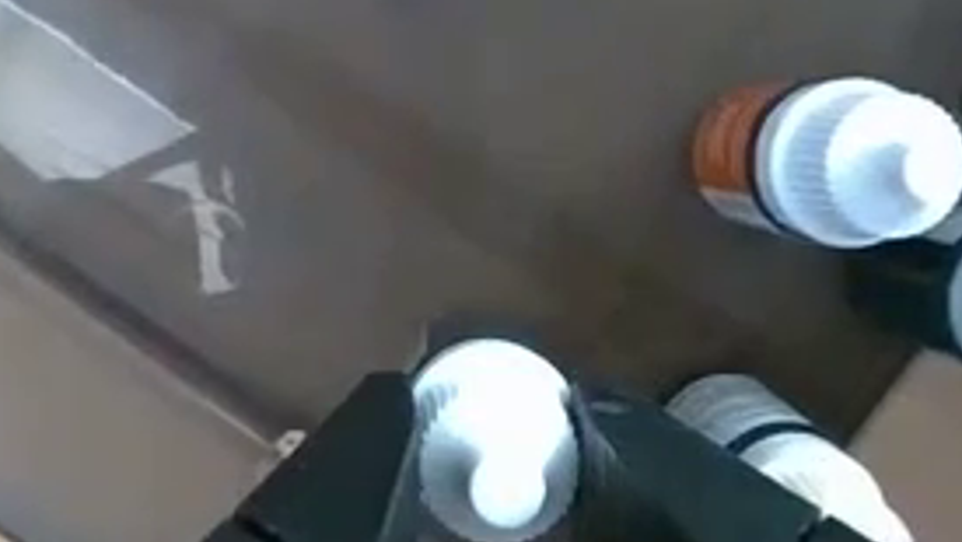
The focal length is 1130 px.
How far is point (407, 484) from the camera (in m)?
0.09
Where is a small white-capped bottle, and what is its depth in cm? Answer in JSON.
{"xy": [729, 407], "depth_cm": 14.1}
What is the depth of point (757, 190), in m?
0.12
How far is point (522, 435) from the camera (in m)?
0.10
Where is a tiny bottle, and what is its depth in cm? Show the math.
Location: (830, 162)
Edge pixels: (822, 81), (838, 248)
Apparent size = √((838 − 822)² + (248 − 81)²) = 168 px
Actual size ≈ 1.7 cm
Depth = focal length × actual size / apparent size = 1130 × 1.7 / 168 = 11.4 cm
